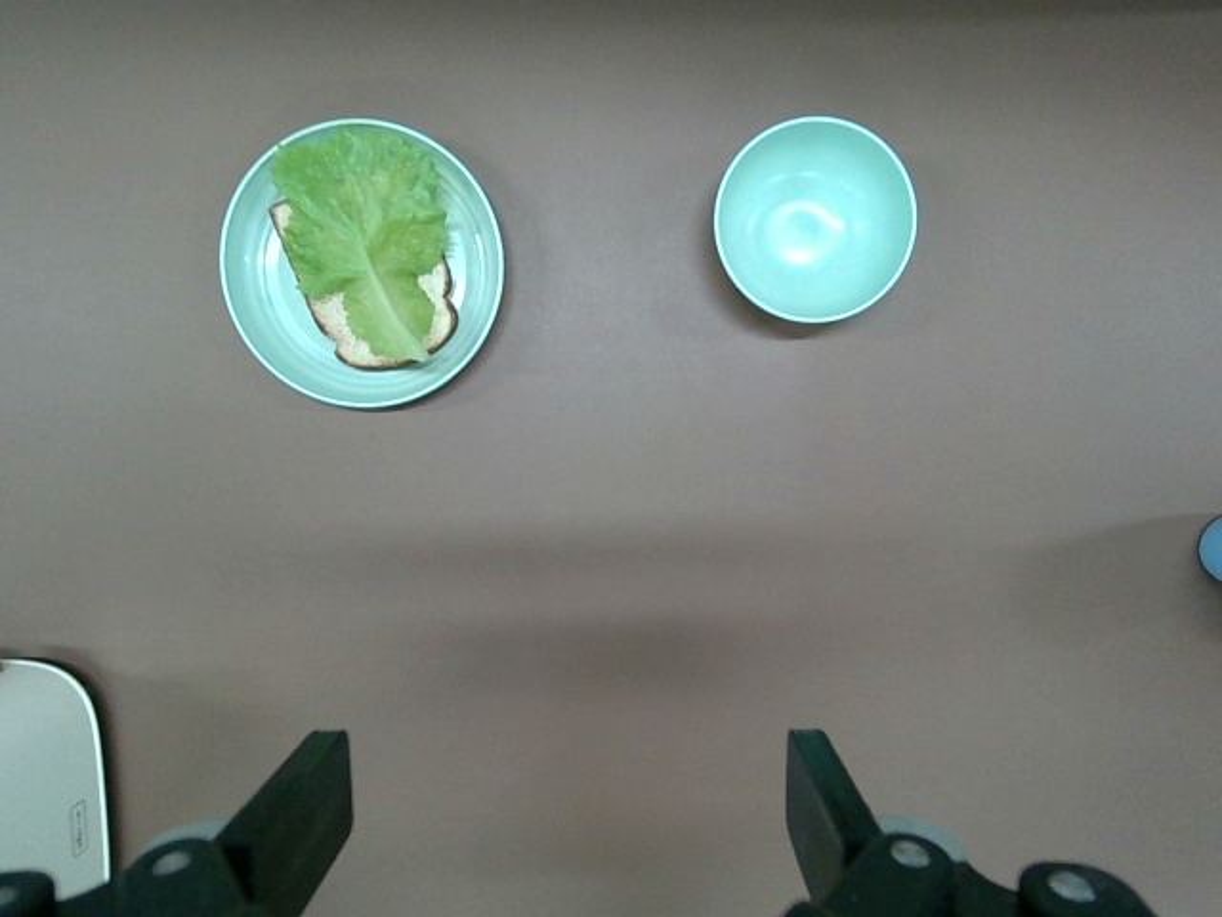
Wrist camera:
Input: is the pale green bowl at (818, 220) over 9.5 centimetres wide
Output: Yes.
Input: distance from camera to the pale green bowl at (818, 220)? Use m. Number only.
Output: 0.532
